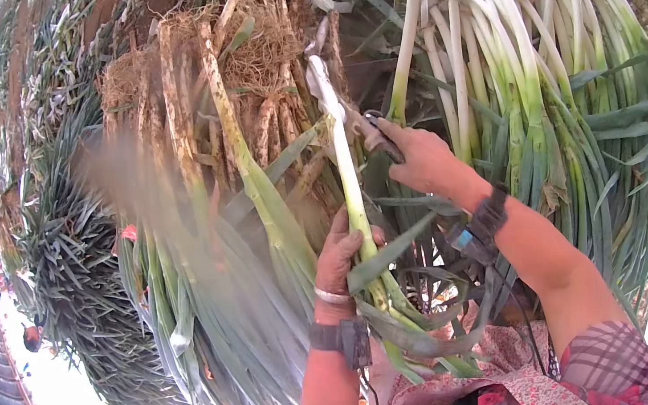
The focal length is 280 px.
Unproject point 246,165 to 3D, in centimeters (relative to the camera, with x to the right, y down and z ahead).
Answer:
(-10.8, -5.1, 37.0)

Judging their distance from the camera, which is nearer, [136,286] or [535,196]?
[535,196]

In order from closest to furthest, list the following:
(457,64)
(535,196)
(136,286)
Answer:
1. (535,196)
2. (457,64)
3. (136,286)

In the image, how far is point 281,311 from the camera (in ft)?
1.43

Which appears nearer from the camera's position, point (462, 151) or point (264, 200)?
point (264, 200)

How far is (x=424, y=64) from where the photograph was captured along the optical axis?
477 millimetres

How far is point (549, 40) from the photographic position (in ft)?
1.02

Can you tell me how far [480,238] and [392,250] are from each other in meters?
0.11

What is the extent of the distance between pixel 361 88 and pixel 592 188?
0.69m

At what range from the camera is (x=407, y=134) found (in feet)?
1.11

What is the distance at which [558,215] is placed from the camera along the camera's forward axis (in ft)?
1.10

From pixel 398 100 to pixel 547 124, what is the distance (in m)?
0.29

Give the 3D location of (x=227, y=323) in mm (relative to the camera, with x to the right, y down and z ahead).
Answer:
(-157, 193, 391)

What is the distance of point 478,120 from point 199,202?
0.53m

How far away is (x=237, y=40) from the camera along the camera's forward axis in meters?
0.38

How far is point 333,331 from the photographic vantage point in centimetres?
32.9

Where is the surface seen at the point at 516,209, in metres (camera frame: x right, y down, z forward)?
(0.219, 0.007, 0.258)

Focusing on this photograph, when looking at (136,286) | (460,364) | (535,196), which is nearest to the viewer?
(460,364)

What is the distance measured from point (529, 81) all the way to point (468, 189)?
0.24m

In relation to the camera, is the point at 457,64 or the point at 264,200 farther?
the point at 457,64

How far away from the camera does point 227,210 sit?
0.40 metres

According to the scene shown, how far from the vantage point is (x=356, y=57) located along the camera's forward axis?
77.5cm

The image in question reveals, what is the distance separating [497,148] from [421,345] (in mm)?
350
